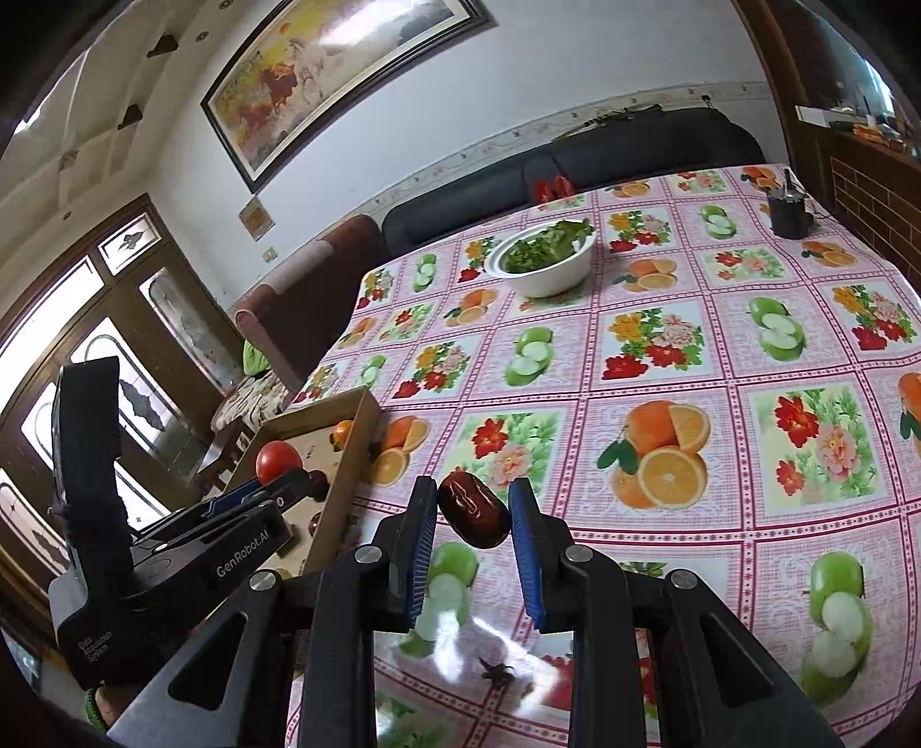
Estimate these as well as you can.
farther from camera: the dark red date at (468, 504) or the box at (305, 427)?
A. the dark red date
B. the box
B. the box
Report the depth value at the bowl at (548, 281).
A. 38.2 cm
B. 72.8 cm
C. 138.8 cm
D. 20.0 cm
A. 38.2 cm
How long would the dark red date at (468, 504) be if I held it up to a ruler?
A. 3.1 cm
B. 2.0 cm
A. 3.1 cm
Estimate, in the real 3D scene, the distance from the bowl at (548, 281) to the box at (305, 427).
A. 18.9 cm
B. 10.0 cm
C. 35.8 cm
C. 35.8 cm
